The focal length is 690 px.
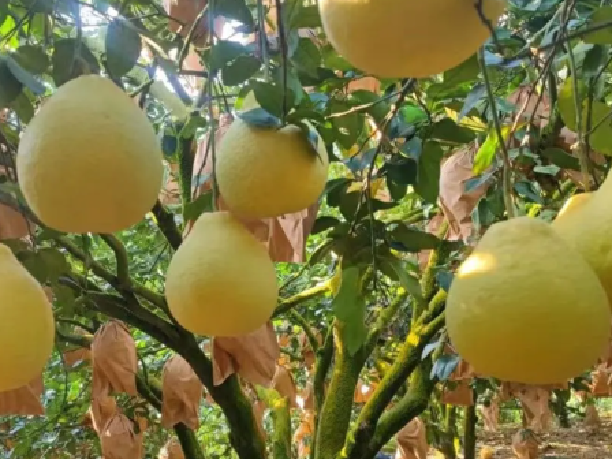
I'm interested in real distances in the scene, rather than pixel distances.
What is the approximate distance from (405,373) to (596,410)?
667 centimetres

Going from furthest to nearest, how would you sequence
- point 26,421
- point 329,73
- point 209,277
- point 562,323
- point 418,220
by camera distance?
point 26,421 → point 418,220 → point 329,73 → point 209,277 → point 562,323

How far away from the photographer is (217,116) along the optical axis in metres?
1.14

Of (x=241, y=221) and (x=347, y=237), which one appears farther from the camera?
(x=347, y=237)

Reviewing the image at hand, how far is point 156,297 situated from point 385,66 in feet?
5.85

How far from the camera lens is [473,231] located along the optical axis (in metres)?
1.30

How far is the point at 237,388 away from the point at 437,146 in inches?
54.6

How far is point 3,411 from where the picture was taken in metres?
0.95

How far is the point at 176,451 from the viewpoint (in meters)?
3.02

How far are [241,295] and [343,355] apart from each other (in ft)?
7.20

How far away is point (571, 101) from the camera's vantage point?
2.57 feet

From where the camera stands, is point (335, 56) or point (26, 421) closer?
point (335, 56)

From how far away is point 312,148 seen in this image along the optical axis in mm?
644

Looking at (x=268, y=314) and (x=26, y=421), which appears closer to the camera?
(x=268, y=314)

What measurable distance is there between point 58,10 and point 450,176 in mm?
810

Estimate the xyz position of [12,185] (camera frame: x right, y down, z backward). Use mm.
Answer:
(-370, -57, -835)

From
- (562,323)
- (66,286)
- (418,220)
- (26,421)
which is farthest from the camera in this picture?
(26,421)

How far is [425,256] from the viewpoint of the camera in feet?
8.81

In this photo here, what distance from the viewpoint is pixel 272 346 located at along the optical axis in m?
1.06

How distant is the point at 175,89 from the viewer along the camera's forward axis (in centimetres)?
117

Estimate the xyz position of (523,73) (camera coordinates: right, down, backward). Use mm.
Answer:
(406, -293, -1383)

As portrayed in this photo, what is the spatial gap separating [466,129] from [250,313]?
54 centimetres

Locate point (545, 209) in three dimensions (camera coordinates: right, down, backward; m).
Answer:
(0.48, -0.04, -1.46)
